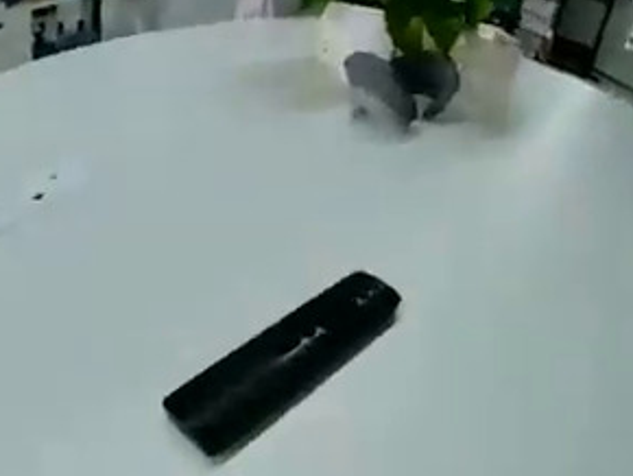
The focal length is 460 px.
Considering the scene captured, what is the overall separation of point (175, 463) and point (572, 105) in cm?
106.5

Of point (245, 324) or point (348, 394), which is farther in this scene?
point (245, 324)

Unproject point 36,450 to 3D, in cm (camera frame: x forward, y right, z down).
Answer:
(17.5, -13.9, 9.7)

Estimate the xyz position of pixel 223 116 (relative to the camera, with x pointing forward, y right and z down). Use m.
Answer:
(0.519, -0.108, -0.143)

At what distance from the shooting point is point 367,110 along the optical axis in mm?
595

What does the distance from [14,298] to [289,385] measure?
0.633ft

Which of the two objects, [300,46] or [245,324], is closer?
[245,324]

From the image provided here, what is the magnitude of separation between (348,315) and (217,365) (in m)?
0.081

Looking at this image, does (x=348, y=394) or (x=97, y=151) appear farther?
(x=97, y=151)

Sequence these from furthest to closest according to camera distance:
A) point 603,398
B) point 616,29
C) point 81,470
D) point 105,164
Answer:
point 616,29
point 105,164
point 603,398
point 81,470

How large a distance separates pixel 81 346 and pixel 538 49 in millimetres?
5874

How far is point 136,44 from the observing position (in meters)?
0.840

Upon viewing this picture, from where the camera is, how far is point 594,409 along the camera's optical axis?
232 millimetres

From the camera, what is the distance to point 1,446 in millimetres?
173

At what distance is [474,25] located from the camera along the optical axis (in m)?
0.558

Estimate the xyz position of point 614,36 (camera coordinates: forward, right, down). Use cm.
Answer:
(433.0, 348.2, -259.2)

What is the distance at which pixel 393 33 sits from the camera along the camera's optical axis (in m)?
0.589

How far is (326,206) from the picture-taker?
0.378 meters

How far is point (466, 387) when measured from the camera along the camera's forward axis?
9.42 inches

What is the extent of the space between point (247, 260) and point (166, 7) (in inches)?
107.41

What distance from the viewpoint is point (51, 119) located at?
0.499 meters

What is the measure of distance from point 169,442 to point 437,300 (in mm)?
192

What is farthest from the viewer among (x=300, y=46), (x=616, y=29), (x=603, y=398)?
(x=616, y=29)
